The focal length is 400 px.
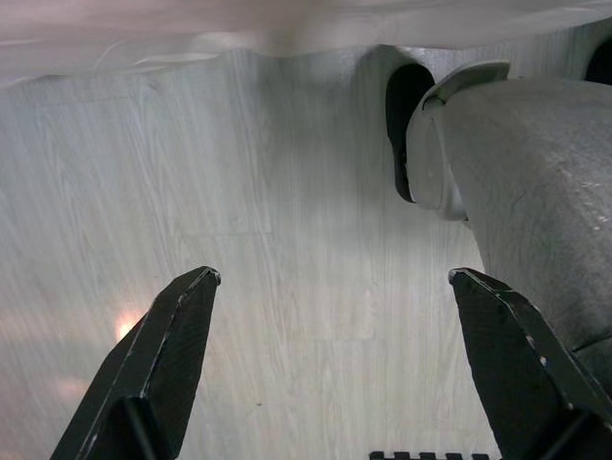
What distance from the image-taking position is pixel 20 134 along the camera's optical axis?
0.622 meters

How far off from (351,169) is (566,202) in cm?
48.8

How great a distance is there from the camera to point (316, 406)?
0.788 m

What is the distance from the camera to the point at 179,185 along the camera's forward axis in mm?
627

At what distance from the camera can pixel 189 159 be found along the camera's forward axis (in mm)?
608

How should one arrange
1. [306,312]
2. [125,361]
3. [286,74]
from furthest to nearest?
[306,312]
[286,74]
[125,361]

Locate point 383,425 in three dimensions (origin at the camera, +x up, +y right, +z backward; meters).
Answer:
(-0.389, 0.154, -0.788)

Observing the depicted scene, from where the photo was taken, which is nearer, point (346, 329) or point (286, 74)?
point (286, 74)

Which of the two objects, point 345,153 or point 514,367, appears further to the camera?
point 345,153

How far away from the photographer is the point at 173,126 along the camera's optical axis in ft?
1.935

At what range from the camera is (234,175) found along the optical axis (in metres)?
0.613

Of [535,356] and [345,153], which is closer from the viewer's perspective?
[535,356]

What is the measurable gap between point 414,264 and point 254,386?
400mm

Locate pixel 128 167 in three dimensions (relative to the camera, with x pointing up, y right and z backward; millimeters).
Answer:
(99, -278, -623)

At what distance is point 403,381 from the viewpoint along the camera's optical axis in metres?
0.742

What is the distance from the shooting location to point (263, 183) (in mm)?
614

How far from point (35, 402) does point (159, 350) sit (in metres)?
1.084

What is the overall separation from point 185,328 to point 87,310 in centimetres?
78.7

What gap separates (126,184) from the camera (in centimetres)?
63.6

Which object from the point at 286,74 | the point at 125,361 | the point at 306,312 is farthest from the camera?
the point at 306,312

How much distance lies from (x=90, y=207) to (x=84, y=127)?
0.133 m

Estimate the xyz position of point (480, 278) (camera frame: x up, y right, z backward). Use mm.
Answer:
(-12, 44, -99)

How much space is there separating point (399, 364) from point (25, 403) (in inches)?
33.37
